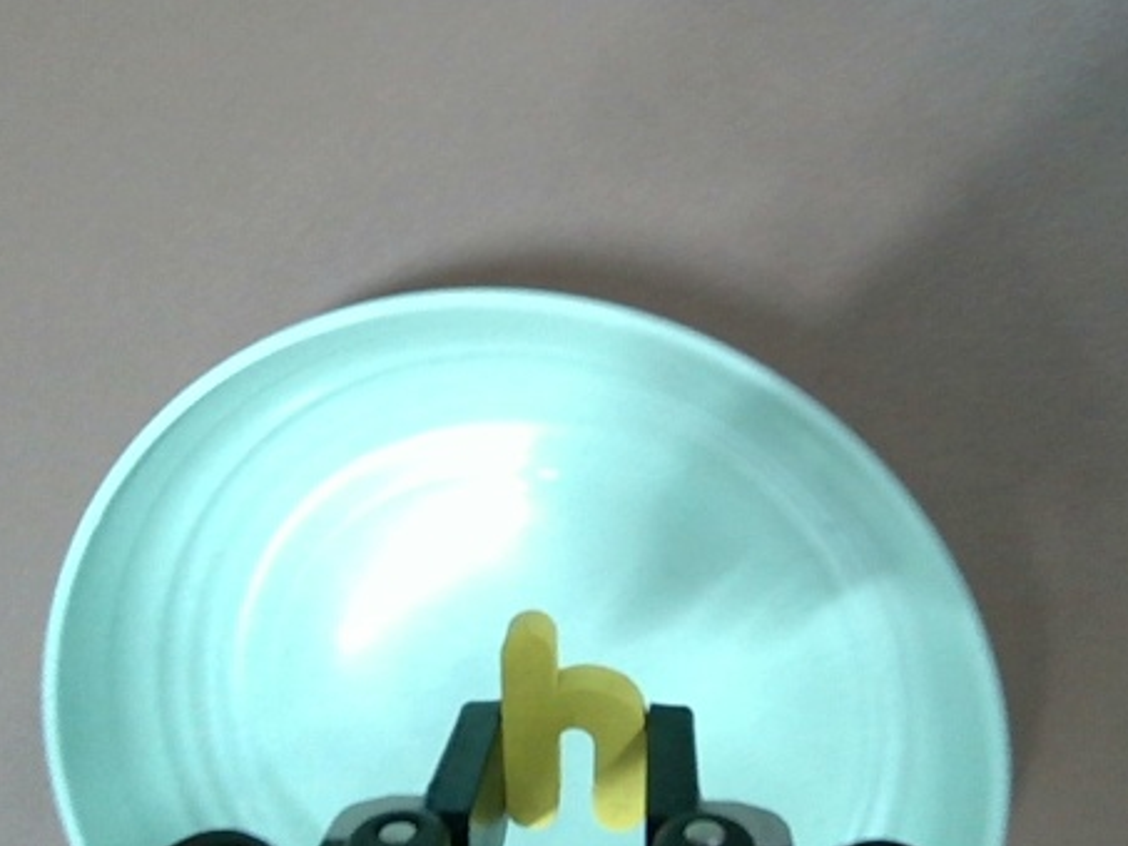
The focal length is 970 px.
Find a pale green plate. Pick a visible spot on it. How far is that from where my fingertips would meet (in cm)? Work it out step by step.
Where the fingertips would meet: at (574, 791), depth ≈ 16.4 cm
Pale green plate: at (305, 563), depth ≈ 21.6 cm
Forward = object depth - fingertip depth = 21.6 - 16.4 = 5.2 cm
Right of the fingertips ≈ -6.4 cm
Down from the fingertips ≈ -3.2 cm
Total distance = √(forward² + right² + down²) = √(5.2² + (-6.4)² + (-3.2)²) = 8.8 cm
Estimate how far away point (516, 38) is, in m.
0.19
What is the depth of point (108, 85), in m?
0.20
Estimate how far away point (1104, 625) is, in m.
0.20
